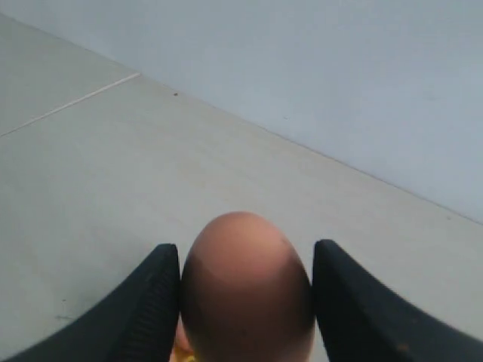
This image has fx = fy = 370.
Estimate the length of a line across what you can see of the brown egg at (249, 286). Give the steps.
Real size ~ 3.9 cm
Endpoints: (181, 286), (309, 286)
Apparent size = 309 - 181 = 128 px
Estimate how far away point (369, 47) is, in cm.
38.2
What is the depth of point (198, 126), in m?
0.568
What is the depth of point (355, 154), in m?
0.465
